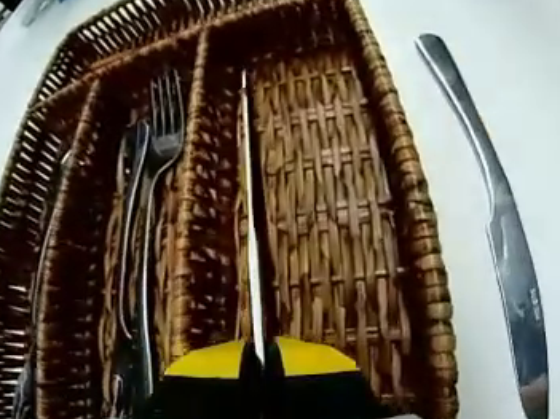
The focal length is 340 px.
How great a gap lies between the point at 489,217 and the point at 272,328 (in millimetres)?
111

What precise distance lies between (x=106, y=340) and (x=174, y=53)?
0.176 metres

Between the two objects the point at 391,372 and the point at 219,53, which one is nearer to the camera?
the point at 391,372

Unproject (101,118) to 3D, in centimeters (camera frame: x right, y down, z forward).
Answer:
(-11.7, -6.0, 19.3)

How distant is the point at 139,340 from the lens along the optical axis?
0.153 metres

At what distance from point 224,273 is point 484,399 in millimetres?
132

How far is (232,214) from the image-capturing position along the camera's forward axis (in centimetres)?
16.5

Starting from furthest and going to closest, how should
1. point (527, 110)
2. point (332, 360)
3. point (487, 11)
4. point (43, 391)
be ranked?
1. point (487, 11)
2. point (527, 110)
3. point (43, 391)
4. point (332, 360)

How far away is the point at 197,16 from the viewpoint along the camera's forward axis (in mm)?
249

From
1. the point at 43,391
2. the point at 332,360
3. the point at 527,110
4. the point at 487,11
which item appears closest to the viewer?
the point at 332,360

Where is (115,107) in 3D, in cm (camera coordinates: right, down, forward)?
(-11.4, -7.2, 20.7)

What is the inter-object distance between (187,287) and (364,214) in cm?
8.3

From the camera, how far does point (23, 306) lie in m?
0.180

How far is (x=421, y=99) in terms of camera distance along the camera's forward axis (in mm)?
166

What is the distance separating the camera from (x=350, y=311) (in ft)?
0.444

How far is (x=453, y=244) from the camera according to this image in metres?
0.136

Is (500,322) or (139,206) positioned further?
(139,206)

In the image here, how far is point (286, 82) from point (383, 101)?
90mm

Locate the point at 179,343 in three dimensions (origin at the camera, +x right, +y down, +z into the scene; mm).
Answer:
(-35, 49, 110)

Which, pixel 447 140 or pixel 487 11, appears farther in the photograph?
pixel 487 11

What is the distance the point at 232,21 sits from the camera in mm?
168

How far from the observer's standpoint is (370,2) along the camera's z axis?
0.207 m

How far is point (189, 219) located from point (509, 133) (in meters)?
0.165
